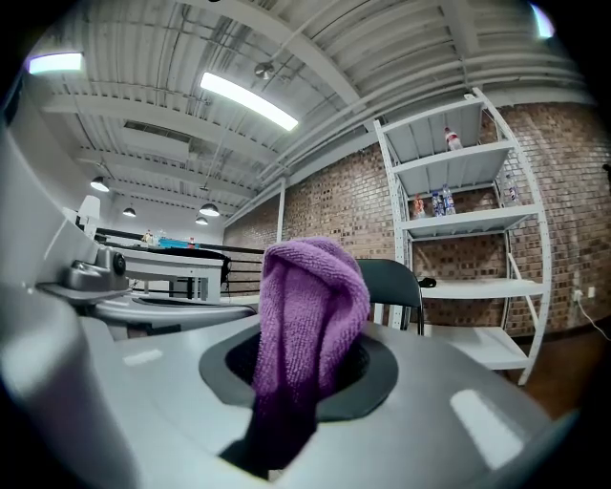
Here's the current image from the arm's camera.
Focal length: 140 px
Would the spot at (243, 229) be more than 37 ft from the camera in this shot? nope
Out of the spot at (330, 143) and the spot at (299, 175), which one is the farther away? the spot at (299, 175)
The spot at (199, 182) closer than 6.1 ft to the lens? nope
